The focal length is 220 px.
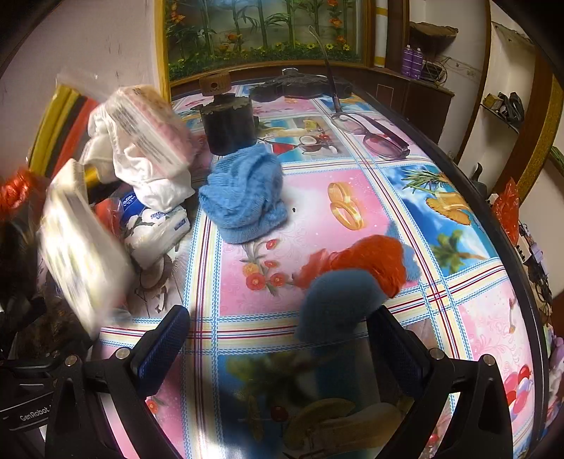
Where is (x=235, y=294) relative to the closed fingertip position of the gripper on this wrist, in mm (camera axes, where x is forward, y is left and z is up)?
(0, 27, 6)

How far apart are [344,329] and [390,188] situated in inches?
5.46

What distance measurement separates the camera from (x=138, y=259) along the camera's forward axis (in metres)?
0.131

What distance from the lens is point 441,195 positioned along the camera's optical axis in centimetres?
16.1

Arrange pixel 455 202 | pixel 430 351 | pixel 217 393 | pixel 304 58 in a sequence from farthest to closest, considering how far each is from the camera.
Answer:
pixel 304 58, pixel 455 202, pixel 217 393, pixel 430 351

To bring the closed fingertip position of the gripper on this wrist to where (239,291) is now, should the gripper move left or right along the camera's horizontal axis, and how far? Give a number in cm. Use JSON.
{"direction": "left", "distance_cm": 2.5}

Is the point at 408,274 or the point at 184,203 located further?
the point at 184,203

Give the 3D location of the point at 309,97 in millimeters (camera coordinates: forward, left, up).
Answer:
(342, -60, 279)

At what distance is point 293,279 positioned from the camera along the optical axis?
13.3 centimetres

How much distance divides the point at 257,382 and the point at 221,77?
0.852ft

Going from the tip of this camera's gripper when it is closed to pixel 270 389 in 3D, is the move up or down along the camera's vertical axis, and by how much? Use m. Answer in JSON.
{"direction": "down", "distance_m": 0.040}

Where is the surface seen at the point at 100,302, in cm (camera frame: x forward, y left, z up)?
(9.0, 10.3, -3.4)

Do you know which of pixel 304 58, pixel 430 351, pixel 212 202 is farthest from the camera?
pixel 304 58

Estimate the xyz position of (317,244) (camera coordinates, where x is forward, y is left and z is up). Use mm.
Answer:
(147, -26, -1)

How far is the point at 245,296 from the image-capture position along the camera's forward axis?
0.128m

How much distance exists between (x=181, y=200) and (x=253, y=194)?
59mm

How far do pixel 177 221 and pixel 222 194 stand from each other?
0.043 metres

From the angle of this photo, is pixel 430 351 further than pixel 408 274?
No

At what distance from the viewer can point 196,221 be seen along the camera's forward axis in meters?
0.168

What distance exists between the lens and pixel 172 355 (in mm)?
83

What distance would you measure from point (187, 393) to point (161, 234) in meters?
0.106

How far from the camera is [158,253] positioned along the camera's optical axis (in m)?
0.145

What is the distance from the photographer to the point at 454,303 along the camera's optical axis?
0.342ft

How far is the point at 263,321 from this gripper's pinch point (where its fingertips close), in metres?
0.017

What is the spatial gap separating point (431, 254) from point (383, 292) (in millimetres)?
72

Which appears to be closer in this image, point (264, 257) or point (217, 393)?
point (217, 393)

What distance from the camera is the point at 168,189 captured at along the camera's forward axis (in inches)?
5.25
